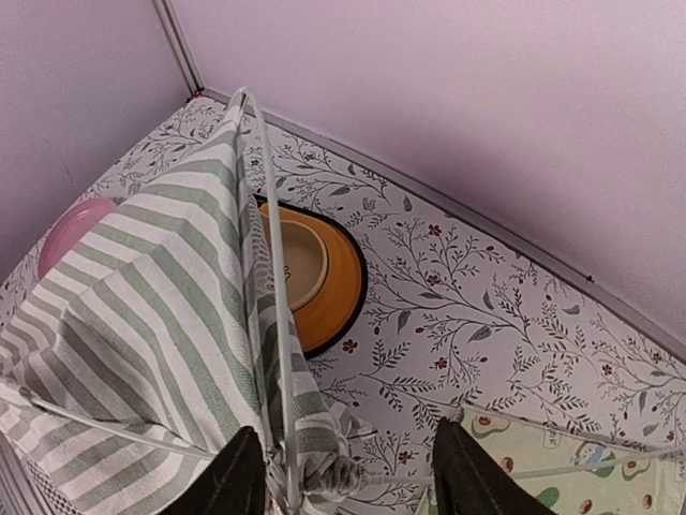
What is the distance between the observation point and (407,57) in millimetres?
389

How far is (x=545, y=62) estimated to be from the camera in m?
0.284

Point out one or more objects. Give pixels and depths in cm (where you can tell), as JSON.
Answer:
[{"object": "bent pole", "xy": [282, 281]}, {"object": "pink dish", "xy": [70, 230], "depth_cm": 54.5}, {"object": "bunched peak fabric", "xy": [348, 472]}]

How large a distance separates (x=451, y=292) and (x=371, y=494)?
0.835 feet

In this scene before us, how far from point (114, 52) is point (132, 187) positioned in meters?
0.299

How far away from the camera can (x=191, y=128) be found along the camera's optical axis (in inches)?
26.10

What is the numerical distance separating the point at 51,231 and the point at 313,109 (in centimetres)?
53.5

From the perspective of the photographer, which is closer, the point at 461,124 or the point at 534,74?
the point at 534,74

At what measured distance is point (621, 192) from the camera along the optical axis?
1.046 feet

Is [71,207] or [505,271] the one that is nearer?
[505,271]

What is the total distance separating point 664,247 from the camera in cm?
31.4

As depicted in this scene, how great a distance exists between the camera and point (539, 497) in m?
0.295

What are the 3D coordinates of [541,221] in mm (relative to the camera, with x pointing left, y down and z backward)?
(-261, -46, -436)

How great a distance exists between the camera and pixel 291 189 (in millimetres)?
547

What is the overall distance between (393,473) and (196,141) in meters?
0.634

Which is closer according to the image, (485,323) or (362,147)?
(485,323)

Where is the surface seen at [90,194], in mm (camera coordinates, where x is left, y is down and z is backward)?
(507, -122, -602)

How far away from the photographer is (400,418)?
368 mm
